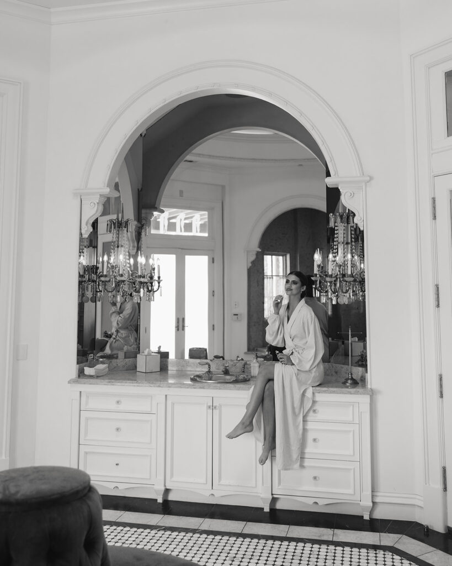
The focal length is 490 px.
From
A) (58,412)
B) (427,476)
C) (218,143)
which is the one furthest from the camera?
(218,143)

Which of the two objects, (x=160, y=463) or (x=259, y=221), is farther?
(x=259, y=221)

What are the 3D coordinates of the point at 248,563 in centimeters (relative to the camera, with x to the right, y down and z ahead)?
(13, 157, 276)

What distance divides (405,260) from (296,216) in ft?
3.81

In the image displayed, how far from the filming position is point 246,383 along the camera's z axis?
379 centimetres

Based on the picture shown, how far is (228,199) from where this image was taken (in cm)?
466

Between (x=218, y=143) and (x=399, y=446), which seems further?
(x=218, y=143)

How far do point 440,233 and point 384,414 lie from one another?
131 centimetres

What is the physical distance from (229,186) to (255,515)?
282cm

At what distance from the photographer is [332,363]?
4.06 m

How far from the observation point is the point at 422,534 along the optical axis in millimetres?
3154

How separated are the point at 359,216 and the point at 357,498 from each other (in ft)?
6.49

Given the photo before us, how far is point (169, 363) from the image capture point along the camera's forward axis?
4480 millimetres

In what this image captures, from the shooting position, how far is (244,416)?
11.4 ft

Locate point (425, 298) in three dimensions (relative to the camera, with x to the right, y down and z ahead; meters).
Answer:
(1.37, 0.11, 3.38)

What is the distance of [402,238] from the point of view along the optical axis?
3529mm

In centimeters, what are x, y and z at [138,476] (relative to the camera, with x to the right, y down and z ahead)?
(-65, 145, 369)

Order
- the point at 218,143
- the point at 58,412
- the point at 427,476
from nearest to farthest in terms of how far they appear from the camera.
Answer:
the point at 427,476 < the point at 58,412 < the point at 218,143

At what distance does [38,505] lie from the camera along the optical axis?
1342mm

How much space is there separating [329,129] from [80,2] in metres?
2.27

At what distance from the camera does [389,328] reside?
351cm

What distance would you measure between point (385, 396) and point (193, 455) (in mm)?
1447
